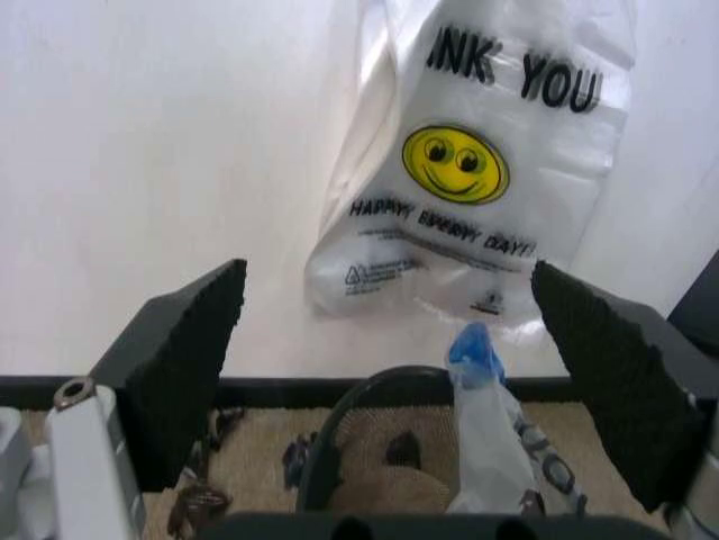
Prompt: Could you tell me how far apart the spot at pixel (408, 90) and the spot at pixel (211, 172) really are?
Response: Somewhere around 22.2 centimetres.

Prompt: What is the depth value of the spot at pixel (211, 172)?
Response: It's about 39.2 centimetres away.

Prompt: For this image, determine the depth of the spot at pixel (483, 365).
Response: About 32.3 centimetres.

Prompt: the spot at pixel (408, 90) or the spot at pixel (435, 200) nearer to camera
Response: I'd say the spot at pixel (408, 90).

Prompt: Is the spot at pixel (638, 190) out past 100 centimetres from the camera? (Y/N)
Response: N

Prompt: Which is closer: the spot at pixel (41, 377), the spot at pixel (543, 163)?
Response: Should be the spot at pixel (543, 163).

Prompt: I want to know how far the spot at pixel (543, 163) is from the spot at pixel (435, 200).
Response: My estimate is 11.6 centimetres.

